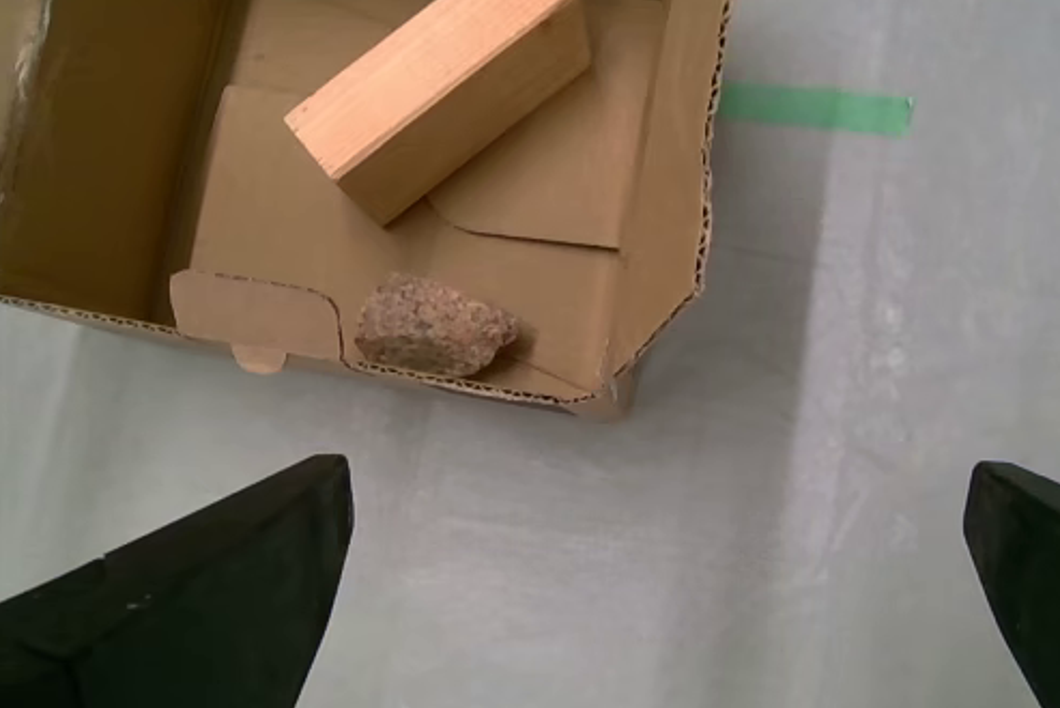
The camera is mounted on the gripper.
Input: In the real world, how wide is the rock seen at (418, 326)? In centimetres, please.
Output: 3.8
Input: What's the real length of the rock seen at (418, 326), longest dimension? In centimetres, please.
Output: 6.4
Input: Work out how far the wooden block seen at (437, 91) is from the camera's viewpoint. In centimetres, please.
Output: 33.1
